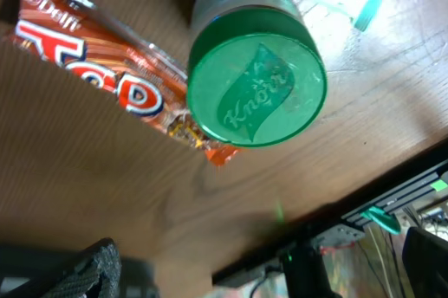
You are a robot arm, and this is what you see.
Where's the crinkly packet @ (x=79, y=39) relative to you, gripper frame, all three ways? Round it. 4 in to the left, then 3 in up, then 4 in forward
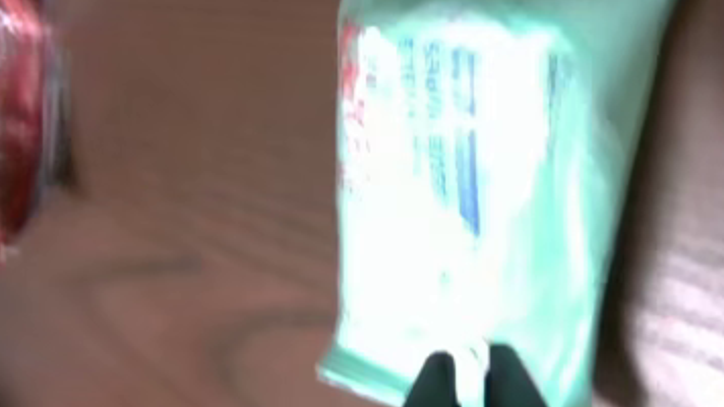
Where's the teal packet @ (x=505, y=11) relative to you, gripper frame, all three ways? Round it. 0 in to the right, then 2 in up, then 2 in forward
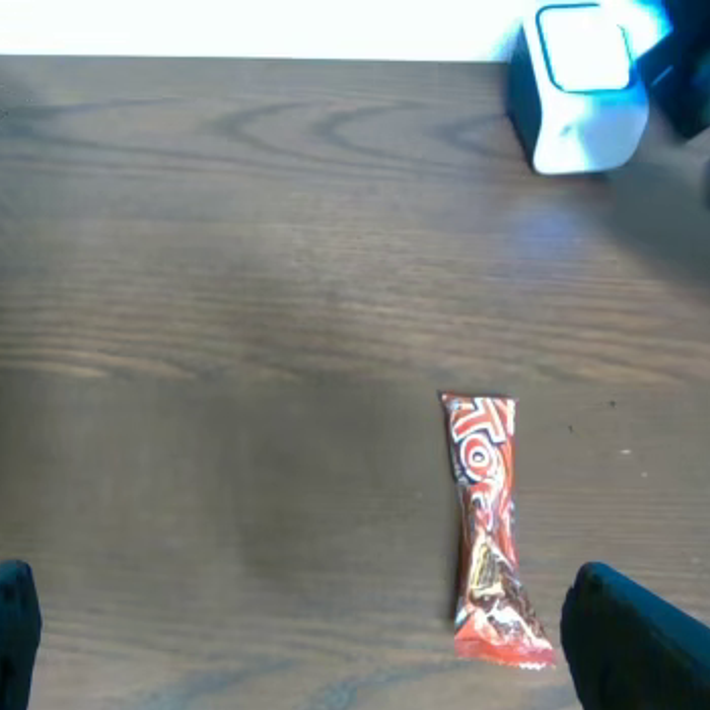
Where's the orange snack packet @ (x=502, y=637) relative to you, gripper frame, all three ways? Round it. 4 in to the right, then 8 in down, then 7 in forward
